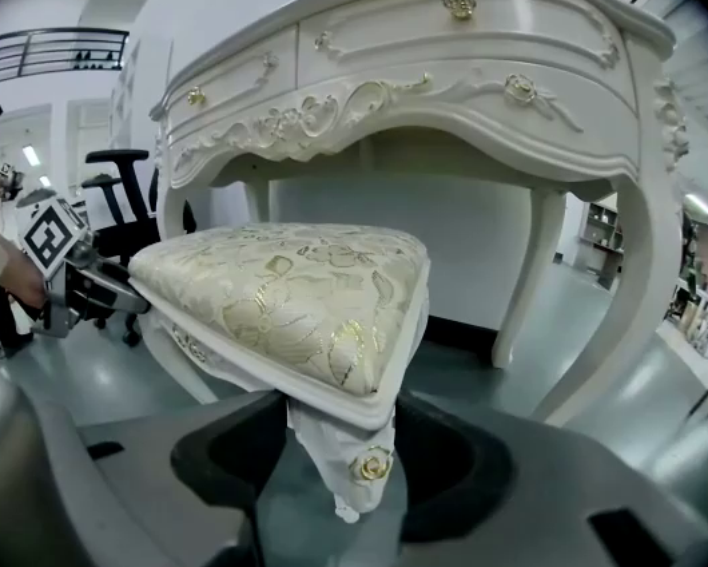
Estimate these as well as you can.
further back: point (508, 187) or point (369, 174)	point (369, 174)
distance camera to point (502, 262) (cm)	52.2
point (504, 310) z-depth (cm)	56.5
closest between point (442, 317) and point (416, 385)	point (416, 385)
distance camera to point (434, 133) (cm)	39.5
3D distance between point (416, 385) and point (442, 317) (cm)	25.8
